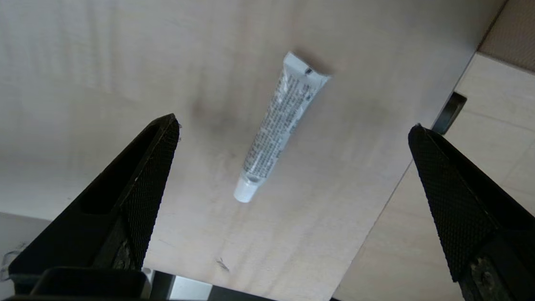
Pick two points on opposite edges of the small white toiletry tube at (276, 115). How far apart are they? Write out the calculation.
Real span ≈ 5.9 cm
Edge pixels: (240, 174), (313, 57)
Apparent span = √((313 − 240)² + (174 − 57)²) = 138 px
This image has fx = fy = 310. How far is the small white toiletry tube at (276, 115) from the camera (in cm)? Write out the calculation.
Depth = focal length × real span ÷ apparent span = 310 × 5.9 ÷ 138 = 13.3 cm
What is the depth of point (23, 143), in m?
0.148
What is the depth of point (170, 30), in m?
0.116
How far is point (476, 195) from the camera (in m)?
0.085
